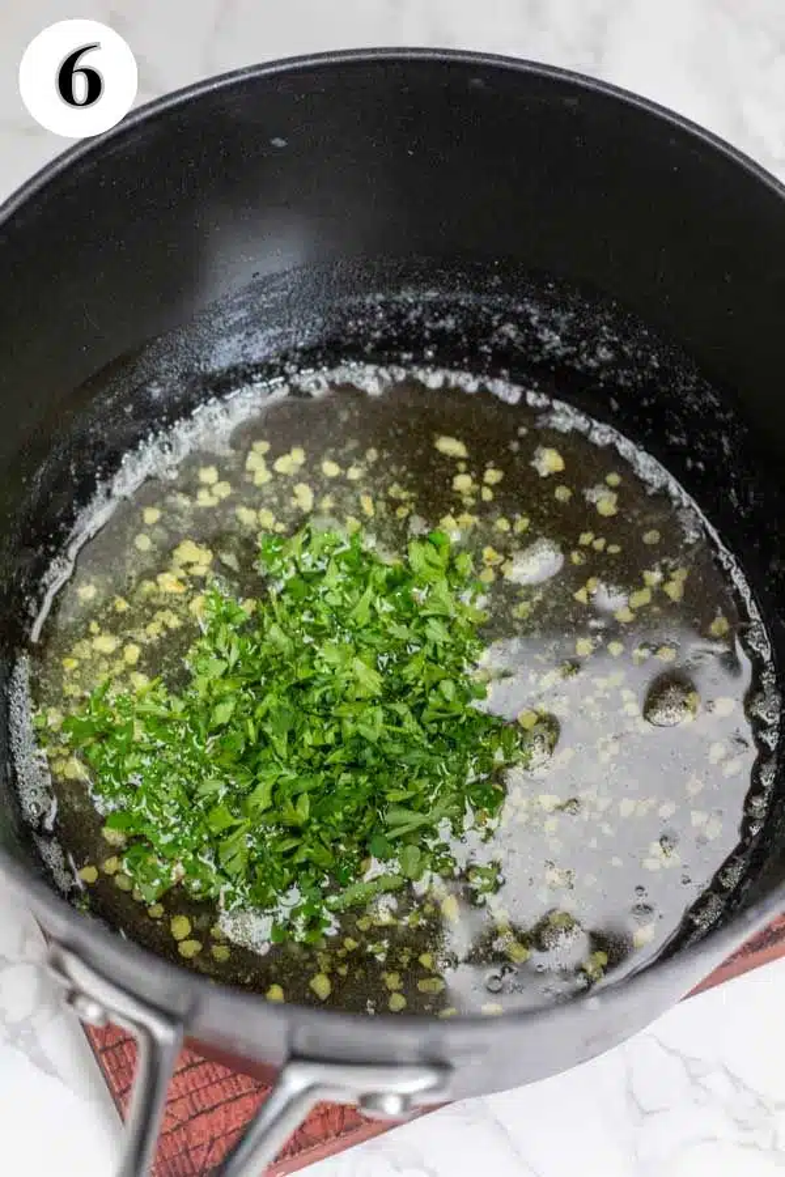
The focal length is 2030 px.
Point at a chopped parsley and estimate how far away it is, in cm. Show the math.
Location: (310, 736)
Opposite edges: (122, 862), (483, 619)
Span in the image = √((483 − 122)² + (862 − 619)²) = 435 px
Real span ≈ 11.0 cm
Depth = focal length × real span / span in the image = 2030 × 11.0 / 435 = 51.3 cm
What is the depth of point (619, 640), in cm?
54.4
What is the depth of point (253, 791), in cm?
50.5
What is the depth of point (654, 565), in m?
0.559
